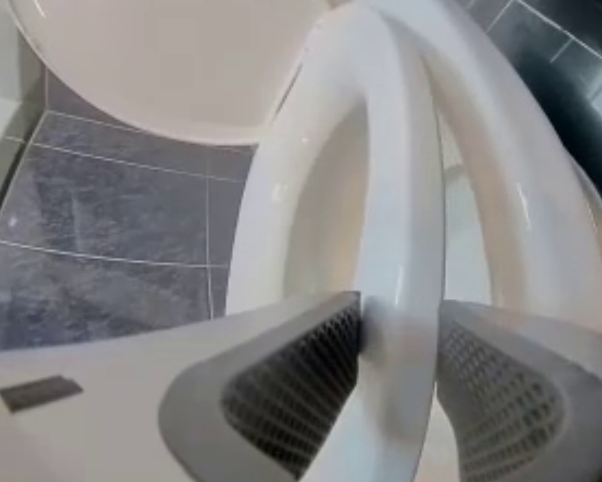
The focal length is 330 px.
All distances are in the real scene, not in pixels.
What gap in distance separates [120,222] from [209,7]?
1.559 ft

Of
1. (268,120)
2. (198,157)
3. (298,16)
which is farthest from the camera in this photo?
(198,157)

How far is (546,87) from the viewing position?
42.1 cm

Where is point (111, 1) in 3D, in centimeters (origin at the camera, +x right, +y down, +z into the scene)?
(-26.3, -27.4, 33.9)

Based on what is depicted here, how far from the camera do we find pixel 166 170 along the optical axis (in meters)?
0.78

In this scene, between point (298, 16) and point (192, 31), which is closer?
point (298, 16)

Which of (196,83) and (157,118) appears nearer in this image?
(196,83)

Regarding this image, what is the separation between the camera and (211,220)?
769 millimetres

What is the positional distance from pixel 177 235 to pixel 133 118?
0.29 meters

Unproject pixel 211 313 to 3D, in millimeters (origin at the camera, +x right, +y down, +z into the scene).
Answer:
(-168, 139, 664)

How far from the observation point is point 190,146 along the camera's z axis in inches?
33.17

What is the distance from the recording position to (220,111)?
0.46 m

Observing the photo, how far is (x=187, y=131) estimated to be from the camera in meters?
0.49

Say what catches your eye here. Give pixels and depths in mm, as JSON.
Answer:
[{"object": "raised lid", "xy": [148, 11], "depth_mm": 348}]

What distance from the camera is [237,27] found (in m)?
0.36

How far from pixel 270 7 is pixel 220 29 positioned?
0.238 ft

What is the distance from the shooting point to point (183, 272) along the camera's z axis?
0.68m

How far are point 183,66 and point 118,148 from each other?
1.396ft
